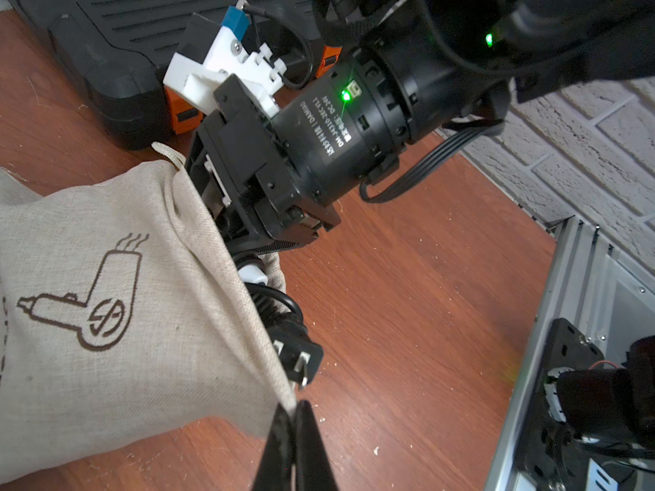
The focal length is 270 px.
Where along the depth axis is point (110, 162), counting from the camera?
0.261 metres.
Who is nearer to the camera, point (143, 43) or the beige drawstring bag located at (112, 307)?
The beige drawstring bag located at (112, 307).
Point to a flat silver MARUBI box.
I don't see a flat silver MARUBI box.
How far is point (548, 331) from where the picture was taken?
0.392 metres.
